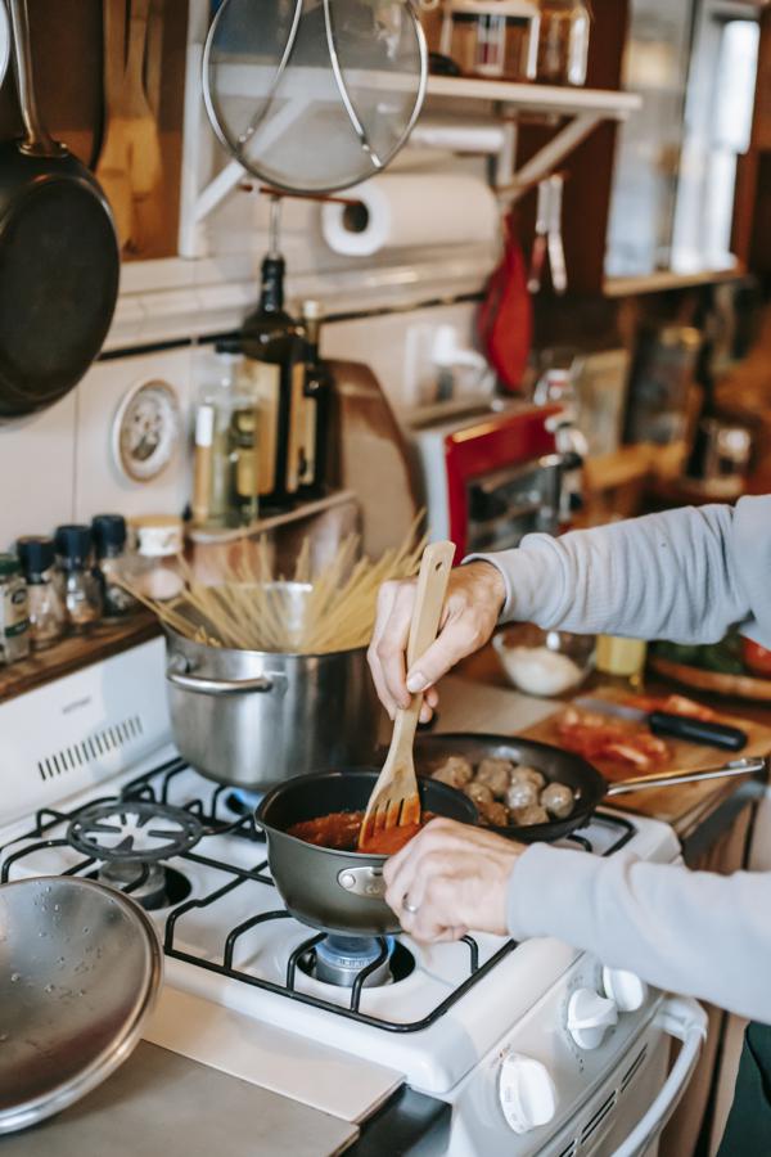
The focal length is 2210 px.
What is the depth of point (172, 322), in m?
2.48
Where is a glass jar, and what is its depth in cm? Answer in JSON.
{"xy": [226, 446], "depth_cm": 256.2}
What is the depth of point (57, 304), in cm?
219.3
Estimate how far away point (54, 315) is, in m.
2.19
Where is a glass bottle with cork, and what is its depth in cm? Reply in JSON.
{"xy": [275, 379], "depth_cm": 257.7}
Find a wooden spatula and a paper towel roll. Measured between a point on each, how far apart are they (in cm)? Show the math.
Wooden spatula: at (400, 753), depth ≈ 202.4 cm
Paper towel roll: at (411, 214), depth ≈ 273.6 cm
Gap across the image ≈ 61.3 cm
Depth gap = 273.6 - 202.4 = 71.2 cm
Straight-line distance = √(gap across the image² + depth gap²) = √(61.3² + 71.2²) = 94.0 cm
